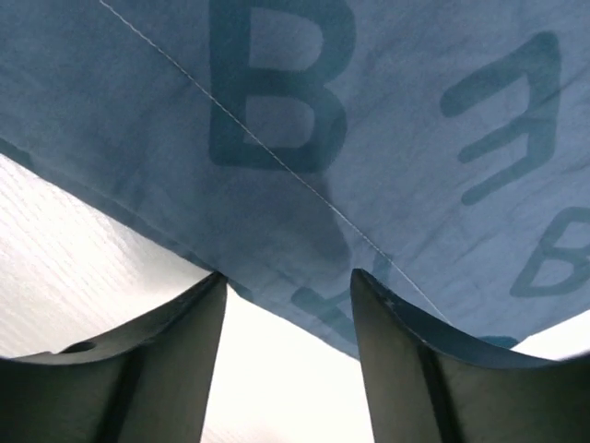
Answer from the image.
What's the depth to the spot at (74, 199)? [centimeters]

11.4

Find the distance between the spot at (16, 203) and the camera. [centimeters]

11.1

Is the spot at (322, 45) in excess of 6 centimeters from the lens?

yes

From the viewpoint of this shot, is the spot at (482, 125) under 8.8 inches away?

yes

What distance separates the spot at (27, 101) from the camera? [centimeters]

9.7

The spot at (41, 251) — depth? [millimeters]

121

